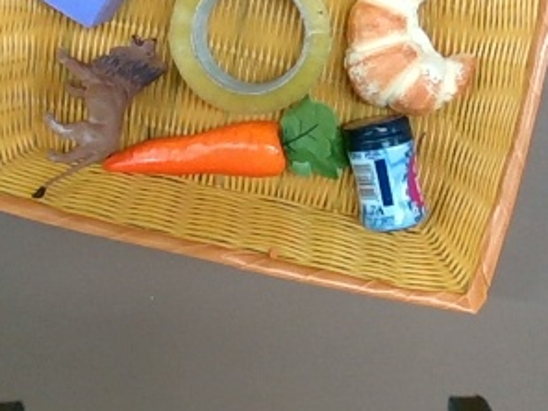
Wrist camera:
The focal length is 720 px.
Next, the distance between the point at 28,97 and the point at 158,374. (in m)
~0.249 meters
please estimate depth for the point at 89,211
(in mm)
Maybe 516 millimeters.
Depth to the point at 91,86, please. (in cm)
Depth: 52.0 centimeters.
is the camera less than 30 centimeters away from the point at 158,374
no
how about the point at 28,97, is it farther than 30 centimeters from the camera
yes
